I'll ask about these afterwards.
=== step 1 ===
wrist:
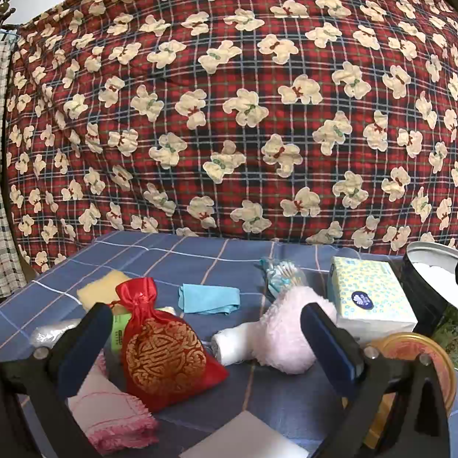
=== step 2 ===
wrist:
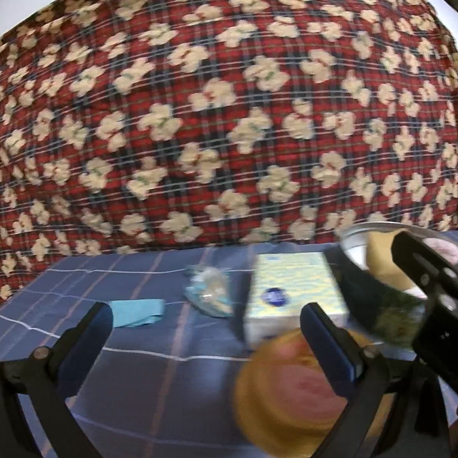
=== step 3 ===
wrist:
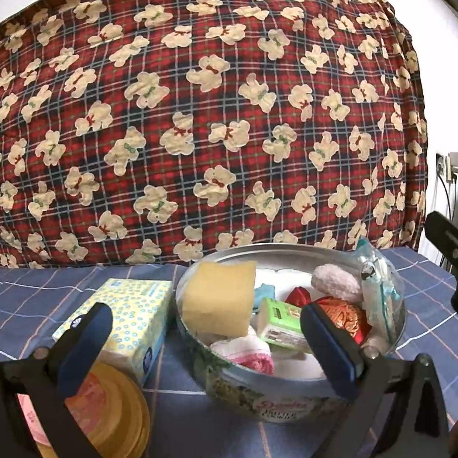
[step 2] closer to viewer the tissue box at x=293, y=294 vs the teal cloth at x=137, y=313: the tissue box
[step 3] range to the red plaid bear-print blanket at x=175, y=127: 349 mm
